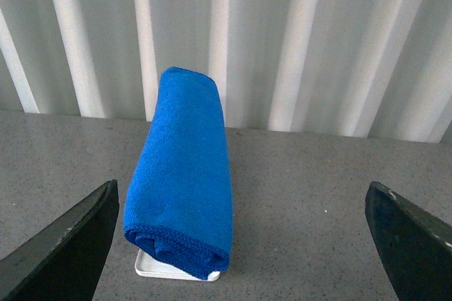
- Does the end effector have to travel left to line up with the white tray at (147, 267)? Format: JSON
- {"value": true}
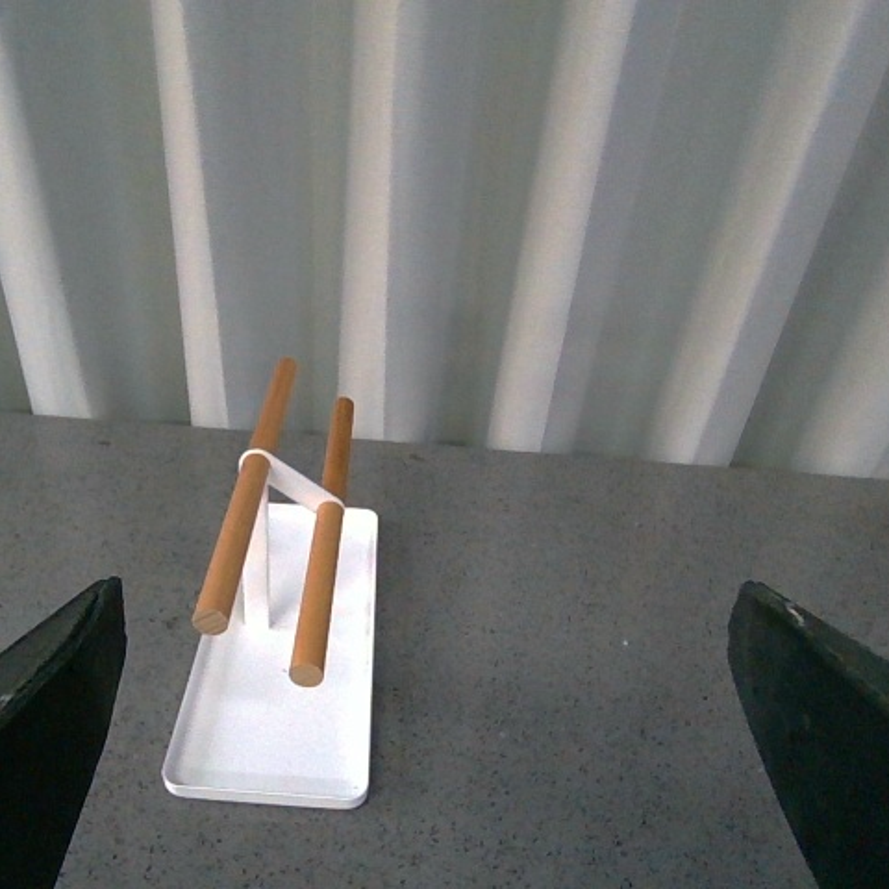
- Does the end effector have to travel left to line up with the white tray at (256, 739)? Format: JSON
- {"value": true}
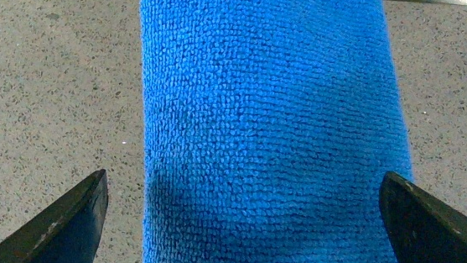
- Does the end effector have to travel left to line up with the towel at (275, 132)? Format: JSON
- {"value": false}
